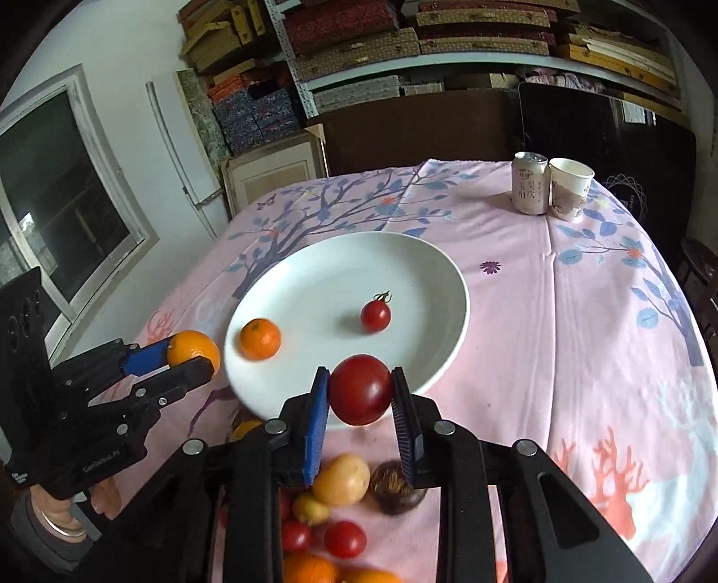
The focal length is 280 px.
Question: If you stuck a marker halfway between the dark red tomato seen at (361, 389) and the drink can seen at (531, 182), which side of the marker would the dark red tomato seen at (361, 389) be on, left or right?
Answer: Left.

Question: On the horizontal interval spanning the centers of the orange seen at (193, 350) and the dark red tomato seen at (361, 389), which end, right or left, is the dark red tomato seen at (361, 389) at?
Answer: Right.

Question: To crop this photo so the drink can seen at (531, 182) is cut out but the yellow fruit seen at (342, 479) stays in, which side should be trimmed: left or right?
Answer: Right.

Question: If the wrist turned the camera away from the orange seen at (193, 350), would it be turning right or left?
Answer: Right.

Question: Suppose the photo is turned upside down. Does the dark red tomato seen at (361, 389) end up nearer the bottom than the paper cup seen at (569, 188)?
Answer: No.

Question: With only the camera's flash lighting them and equally reflective surfaces, which should I tell someone will look dimmer, the yellow fruit seen at (342, 479) or the paper cup seen at (569, 188)?
Answer: The paper cup.

